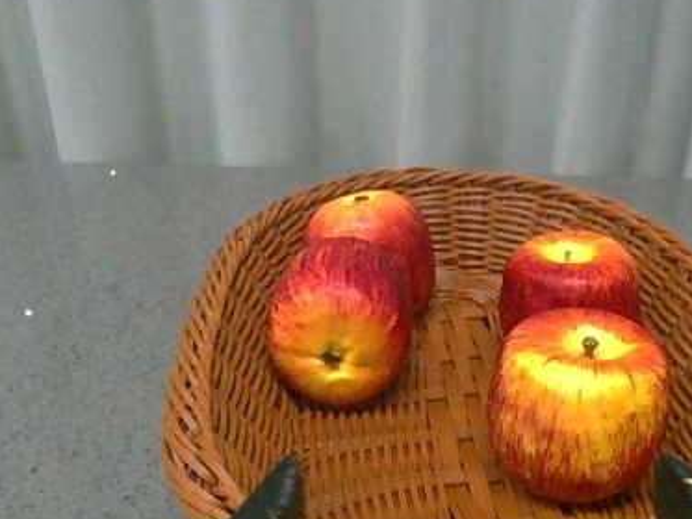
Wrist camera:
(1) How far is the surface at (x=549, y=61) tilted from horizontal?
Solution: About 88°
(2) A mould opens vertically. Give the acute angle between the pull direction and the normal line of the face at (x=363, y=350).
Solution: About 81°
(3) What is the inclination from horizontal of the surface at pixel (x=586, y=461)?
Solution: About 86°
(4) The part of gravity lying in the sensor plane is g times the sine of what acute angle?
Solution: About 65°
